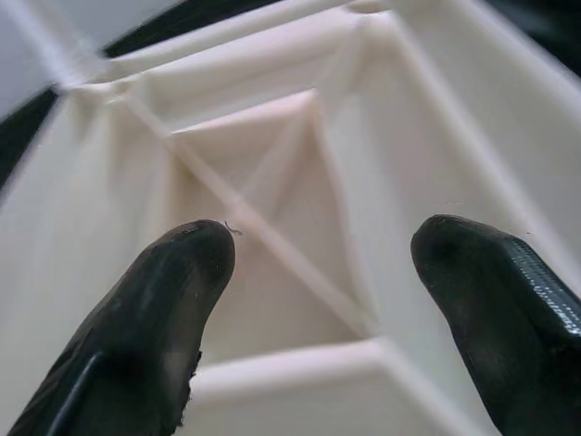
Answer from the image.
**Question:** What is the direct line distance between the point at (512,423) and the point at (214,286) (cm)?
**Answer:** About 6.5 centimetres apart.

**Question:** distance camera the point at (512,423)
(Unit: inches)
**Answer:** Somewhere near 2.5 inches.

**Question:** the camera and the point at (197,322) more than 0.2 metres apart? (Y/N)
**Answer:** N

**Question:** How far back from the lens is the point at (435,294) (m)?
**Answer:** About 0.091 metres.

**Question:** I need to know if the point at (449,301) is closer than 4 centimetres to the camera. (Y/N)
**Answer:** N

